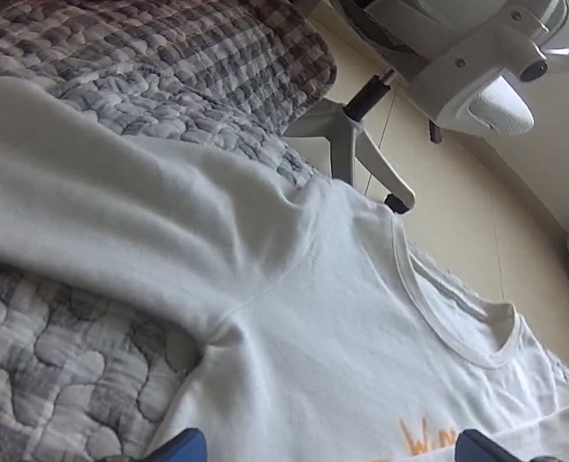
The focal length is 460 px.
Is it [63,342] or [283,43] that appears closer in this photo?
[63,342]

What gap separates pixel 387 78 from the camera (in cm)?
98.4

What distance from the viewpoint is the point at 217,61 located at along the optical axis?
16.61 inches

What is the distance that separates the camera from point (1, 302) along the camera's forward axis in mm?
156

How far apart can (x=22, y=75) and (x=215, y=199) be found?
14.7 cm

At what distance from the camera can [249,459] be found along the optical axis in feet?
0.551

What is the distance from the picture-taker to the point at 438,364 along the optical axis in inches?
10.79

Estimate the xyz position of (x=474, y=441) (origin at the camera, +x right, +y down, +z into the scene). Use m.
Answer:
(0.054, 0.059, 0.112)

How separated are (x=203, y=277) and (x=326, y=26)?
6.597 feet

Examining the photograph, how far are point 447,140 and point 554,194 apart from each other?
71.2cm

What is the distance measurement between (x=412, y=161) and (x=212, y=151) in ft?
4.706

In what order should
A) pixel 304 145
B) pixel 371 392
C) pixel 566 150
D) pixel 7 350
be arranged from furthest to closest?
1. pixel 566 150
2. pixel 304 145
3. pixel 371 392
4. pixel 7 350

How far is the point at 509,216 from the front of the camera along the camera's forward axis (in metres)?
1.922

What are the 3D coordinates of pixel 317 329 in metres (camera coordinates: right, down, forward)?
(0.017, 0.051, 0.232)

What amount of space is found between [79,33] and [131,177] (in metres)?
0.184

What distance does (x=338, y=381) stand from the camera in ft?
0.724

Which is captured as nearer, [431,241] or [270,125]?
[270,125]

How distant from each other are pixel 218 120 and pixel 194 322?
0.169m

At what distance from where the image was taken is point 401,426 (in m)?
0.226

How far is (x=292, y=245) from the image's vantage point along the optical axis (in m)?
0.241

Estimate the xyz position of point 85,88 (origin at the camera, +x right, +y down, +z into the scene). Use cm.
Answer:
(-12.0, -9.1, 25.0)

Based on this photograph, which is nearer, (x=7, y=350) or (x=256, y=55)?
(x=7, y=350)

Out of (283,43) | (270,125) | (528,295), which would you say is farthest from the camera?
(528,295)
